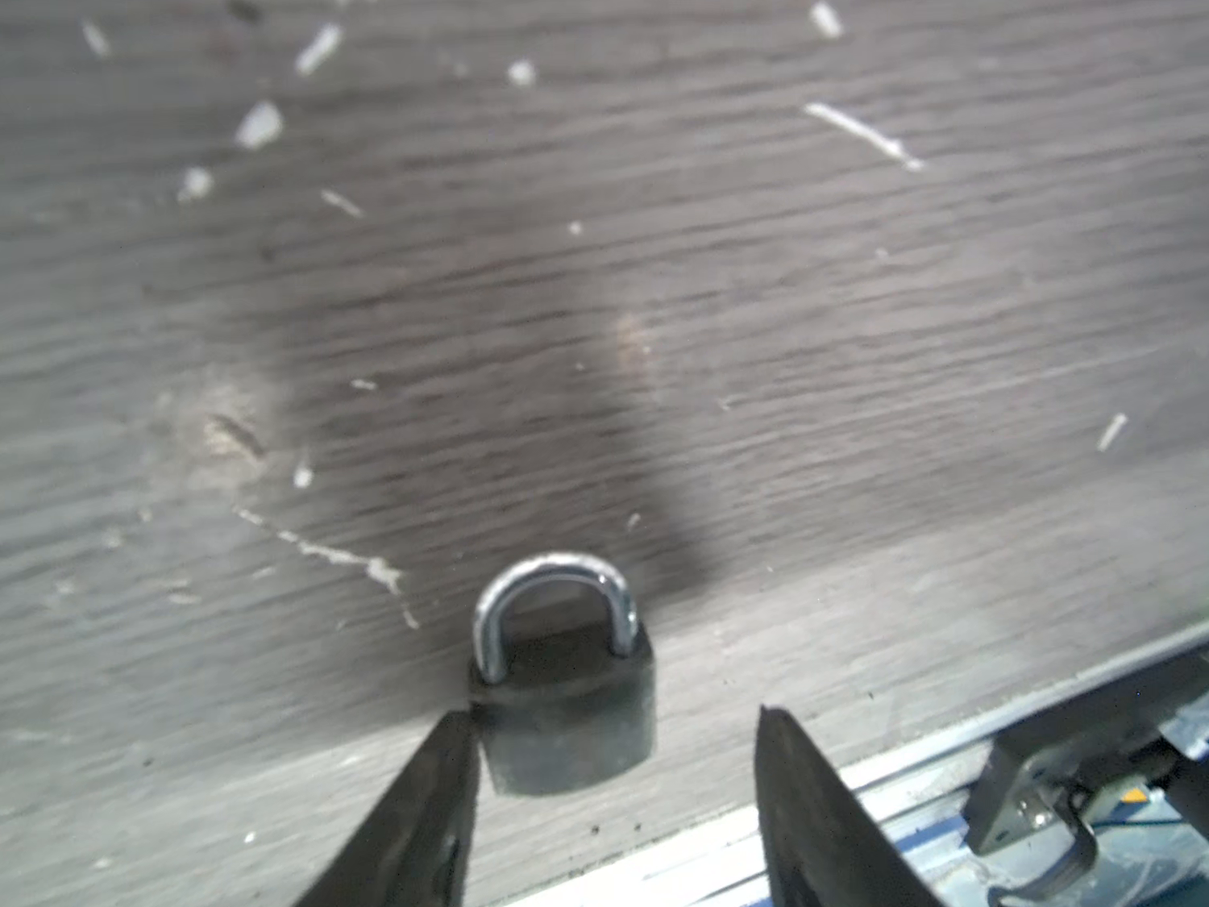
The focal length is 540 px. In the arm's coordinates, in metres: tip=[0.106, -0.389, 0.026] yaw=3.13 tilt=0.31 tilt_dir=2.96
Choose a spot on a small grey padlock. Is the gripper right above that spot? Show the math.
Small grey padlock: at (566, 727)
Spot straight below the gripper: (603, 737)
Offset right in the picture ≈ -0.006 m
Offset up in the picture ≈ 0.005 m
Picture right, in the arm's axes = (cos(yaw), sin(yaw)) = (cos(3.13), sin(3.13)) = (-1.000, 0.012)
Picture up, in the arm's axes = (-sin(yaw), cos(yaw)) = (-0.012, -1.000)
Move = offset right × picture right + offset up × picture up = -0.006 × (-1.000, 0.012) + 0.005 × (-0.012, -1.000) = (0.006, -0.005) m
Goal = tip + move = (0.106, -0.389) + (0.006, -0.005) = (0.112, -0.394) m
Length of the move = √(0.006² + (-0.005)²) = 0.008 m
Lined up (within 0.02 m)? 0.008 < 0.02, so yes
